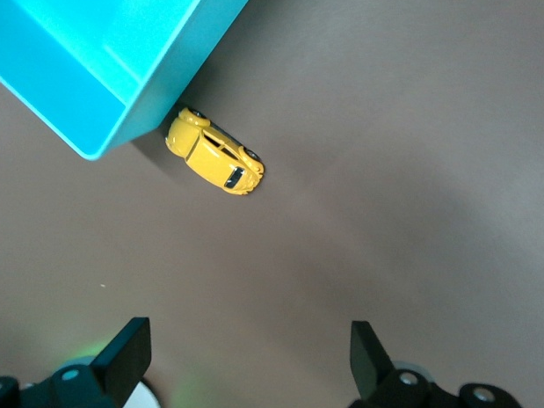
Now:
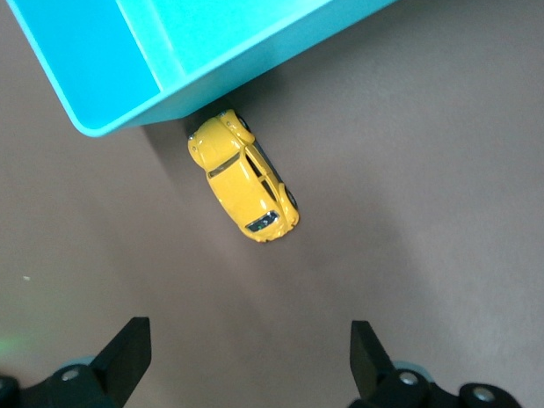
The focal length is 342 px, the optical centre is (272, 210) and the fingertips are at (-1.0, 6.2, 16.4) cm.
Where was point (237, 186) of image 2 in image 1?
[206, 159]
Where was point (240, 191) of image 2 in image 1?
[209, 161]
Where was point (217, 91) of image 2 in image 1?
[171, 96]
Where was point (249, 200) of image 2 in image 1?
[218, 166]
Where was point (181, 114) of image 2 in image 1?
[154, 124]
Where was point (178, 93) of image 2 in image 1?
[138, 103]
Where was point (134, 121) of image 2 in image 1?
[117, 138]
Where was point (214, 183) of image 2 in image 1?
[191, 163]
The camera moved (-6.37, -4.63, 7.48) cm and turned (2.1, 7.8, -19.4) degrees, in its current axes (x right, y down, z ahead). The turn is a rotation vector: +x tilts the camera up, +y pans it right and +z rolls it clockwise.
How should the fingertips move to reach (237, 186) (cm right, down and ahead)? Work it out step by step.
Match in image 1: (206, 159)
Lens distortion: small
Without the rotation = (206, 159) rotated by (-2.1, -7.8, 19.4) degrees = (177, 143)
Parallax in x = 177 - 237 = -60 px
Pixels from centre = 177 - 272 = -95 px
Depth = (focal length * move right - pixels from centre * move ahead) / parallax = (342 * (-6.37) - (-95) * 7.48) / (-60) = (-2178.54 - (-710.6)) / (-60) = -1467.94 / (-60) = 24.5 cm
Right of the camera = (x - centre x) * depth / focal length = (237 - 272) * 24.5 / 342 = -2.5 cm
Down from the camera = (y - centre y) * depth / focal length = (186 - 210) * 24.5 / 342 = -1.7 cm
From the fingertips = (right, down, depth) - fingertips = (-2.5, -1.7, 24.5) - (-1.0, 6.2, 16.4) = (-1.5, -7.9, 8.1) cm
Would the fingertips close on that exact spot? no
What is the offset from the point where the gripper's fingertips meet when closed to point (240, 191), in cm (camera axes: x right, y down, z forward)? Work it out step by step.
Match in image 1: (209, 161)
Lens distortion: small
Without the rotation = (209, 161) rotated by (-2.1, -7.8, 19.4) degrees = (179, 146)
Parallax in x = 179 - 240 = -61 px
Pixels from centre = 179 - 272 = -93 px
Depth = (focal length * move right - pixels from centre * move ahead) / parallax = (342 * (-6.37) - (-93) * 7.48) / (-61) = (-2178.54 - (-695.64)) / (-61) = -1482.9 / (-61) = 24.3 cm
Right of the camera = (x - centre x) * depth / focal length = (240 - 272) * 24.3 / 342 = -2.3 cm
Down from the camera = (y - centre y) * depth / focal length = (191 - 210) * 24.3 / 342 = -1.3 cm
From the fingertips = (right, down, depth) - fingertips = (-2.3, -1.3, 24.3) - (-1.0, 6.2, 16.4) = (-1.3, -7.5, 7.9) cm
Would the fingertips close on that exact spot? no
